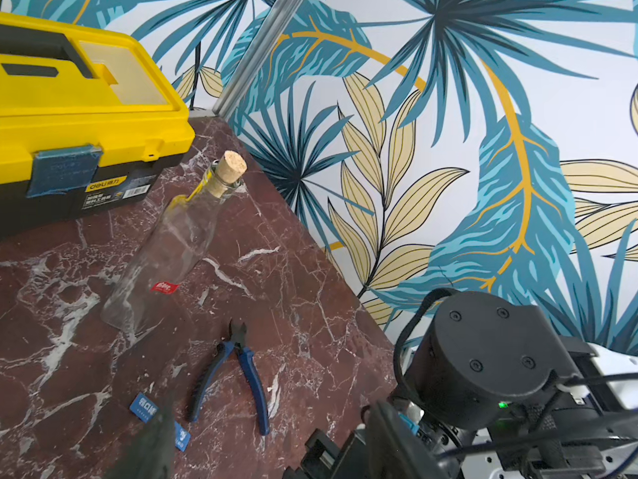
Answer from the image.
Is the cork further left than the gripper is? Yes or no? yes
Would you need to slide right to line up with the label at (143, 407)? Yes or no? no
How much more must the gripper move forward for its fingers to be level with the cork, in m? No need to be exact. 0.20 m
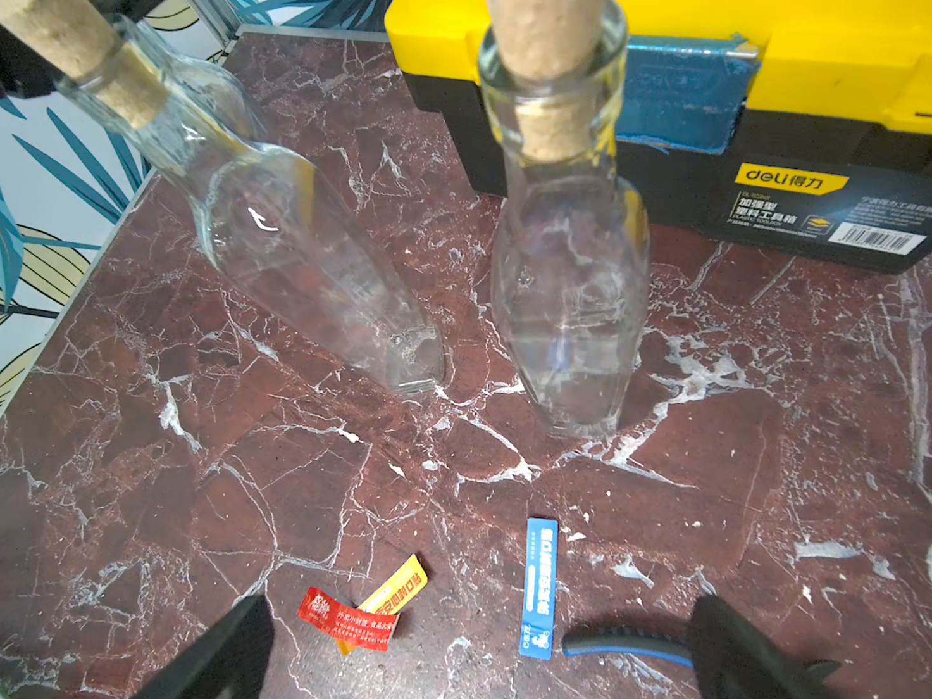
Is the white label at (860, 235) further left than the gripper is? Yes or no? no
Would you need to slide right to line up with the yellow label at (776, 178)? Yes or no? yes
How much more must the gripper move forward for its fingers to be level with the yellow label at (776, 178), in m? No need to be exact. 0.22 m
